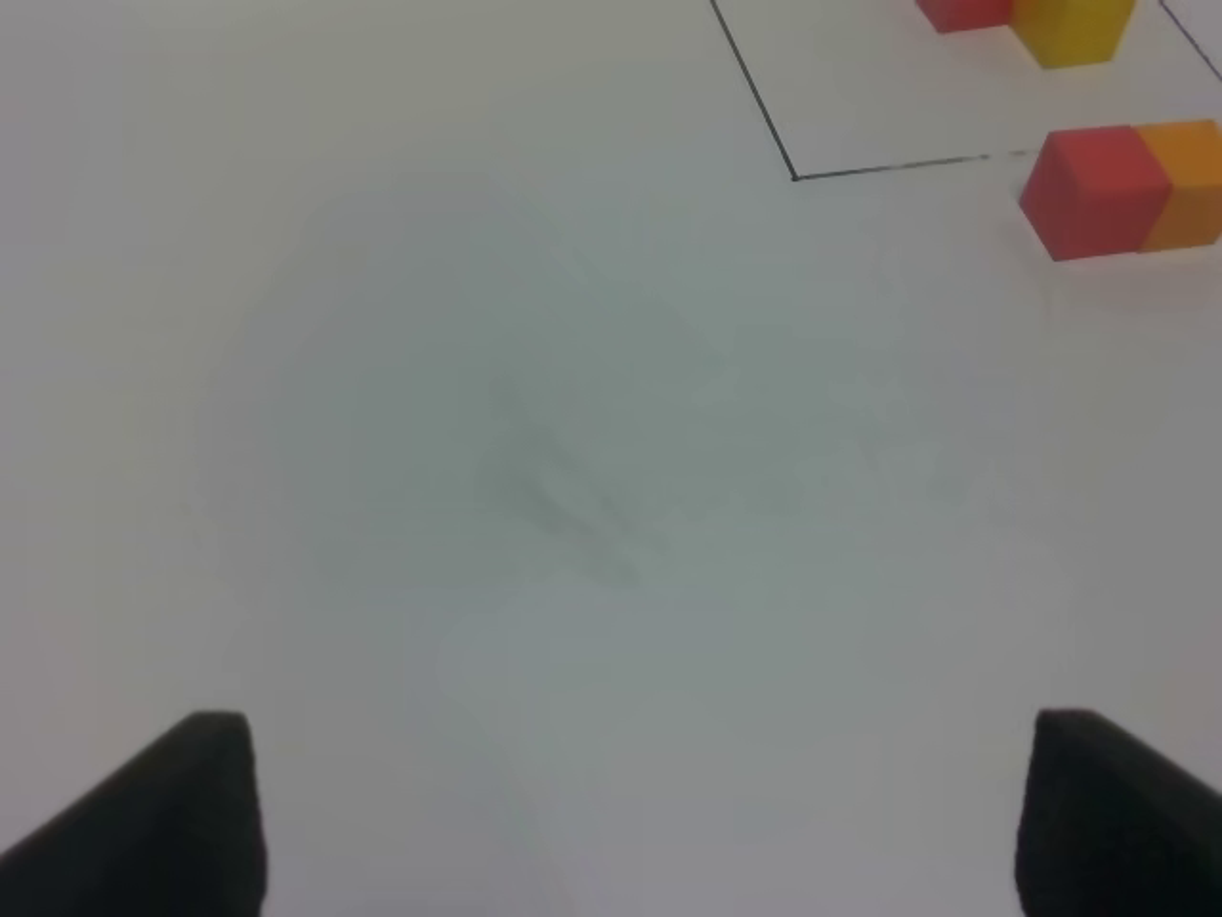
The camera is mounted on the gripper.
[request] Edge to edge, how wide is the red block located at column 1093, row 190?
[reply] roughly 5.6 cm
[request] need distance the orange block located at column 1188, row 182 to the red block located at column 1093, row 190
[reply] roughly 3.3 cm
